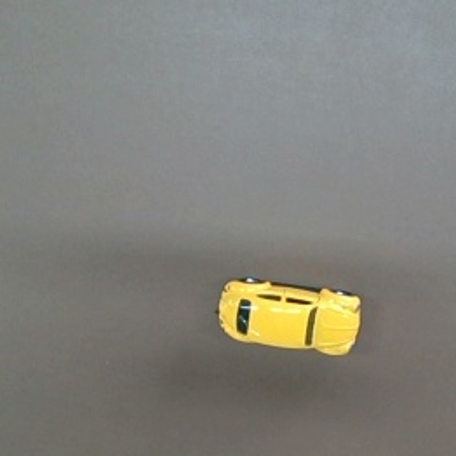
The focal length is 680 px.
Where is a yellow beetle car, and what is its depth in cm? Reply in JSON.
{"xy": [263, 312], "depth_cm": 48.7}
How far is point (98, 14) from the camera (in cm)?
48.3
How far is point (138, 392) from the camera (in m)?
0.54
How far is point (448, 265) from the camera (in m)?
0.51
